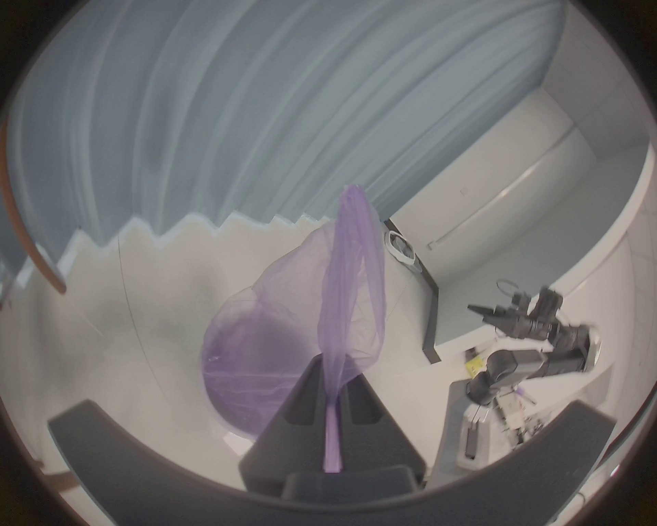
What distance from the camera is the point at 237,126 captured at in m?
0.372

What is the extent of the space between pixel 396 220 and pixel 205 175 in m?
2.083

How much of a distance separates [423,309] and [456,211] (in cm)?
118.7

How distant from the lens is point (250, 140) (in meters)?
0.401

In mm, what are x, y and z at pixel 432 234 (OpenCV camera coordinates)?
(1249, -352, 1922)

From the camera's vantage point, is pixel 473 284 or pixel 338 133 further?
pixel 473 284

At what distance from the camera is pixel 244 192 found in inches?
25.27

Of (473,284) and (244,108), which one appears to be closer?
(244,108)

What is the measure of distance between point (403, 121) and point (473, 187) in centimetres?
152.8

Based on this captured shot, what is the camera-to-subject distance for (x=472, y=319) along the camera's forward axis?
3.254ft

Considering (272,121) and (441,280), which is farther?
(441,280)

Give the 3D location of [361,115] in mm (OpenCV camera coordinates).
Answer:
(127, -563, 547)

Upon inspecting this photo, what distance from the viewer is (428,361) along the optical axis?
1072mm

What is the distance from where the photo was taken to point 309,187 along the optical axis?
77.9 cm

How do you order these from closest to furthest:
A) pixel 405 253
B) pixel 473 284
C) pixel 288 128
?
pixel 288 128
pixel 473 284
pixel 405 253

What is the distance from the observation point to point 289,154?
1.821 feet

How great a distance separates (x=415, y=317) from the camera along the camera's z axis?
1296 mm

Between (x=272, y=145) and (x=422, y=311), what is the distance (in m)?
1.629

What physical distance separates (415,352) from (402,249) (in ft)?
3.781

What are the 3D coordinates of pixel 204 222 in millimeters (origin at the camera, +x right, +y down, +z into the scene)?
(-477, -158, 592)

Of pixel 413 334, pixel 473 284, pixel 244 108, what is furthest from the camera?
pixel 473 284

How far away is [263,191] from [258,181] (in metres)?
0.046

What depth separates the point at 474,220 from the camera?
1618 millimetres
